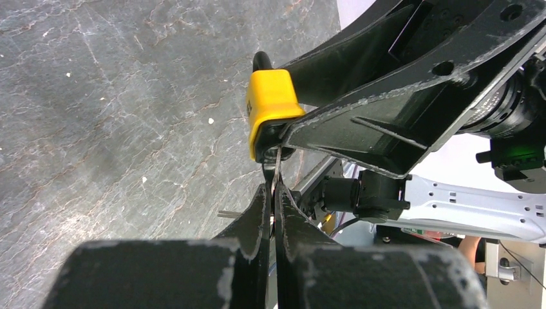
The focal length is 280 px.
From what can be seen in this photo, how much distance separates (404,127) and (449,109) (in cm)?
2.3

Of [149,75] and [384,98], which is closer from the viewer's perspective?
[384,98]

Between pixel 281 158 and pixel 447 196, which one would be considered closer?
pixel 281 158

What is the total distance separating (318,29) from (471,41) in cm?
45.5

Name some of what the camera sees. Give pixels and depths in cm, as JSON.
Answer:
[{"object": "yellow padlock", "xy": [270, 103], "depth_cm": 14.1}]

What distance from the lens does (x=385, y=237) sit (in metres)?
0.827

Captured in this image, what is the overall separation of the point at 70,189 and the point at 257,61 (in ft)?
0.526

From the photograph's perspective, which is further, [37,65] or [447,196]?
[447,196]

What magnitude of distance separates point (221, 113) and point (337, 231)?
34.2 cm

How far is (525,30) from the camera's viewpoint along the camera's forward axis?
0.376 ft

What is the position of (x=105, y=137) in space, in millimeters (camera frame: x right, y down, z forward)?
(-134, -14, 217)

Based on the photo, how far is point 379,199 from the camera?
0.429 meters

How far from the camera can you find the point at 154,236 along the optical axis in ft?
0.822

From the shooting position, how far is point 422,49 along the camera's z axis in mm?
167

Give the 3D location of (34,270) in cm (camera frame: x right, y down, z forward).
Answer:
(-15.8, 7.4, 18.0)

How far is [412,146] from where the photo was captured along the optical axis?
158 mm

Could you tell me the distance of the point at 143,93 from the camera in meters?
0.243

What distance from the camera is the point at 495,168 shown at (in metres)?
0.238
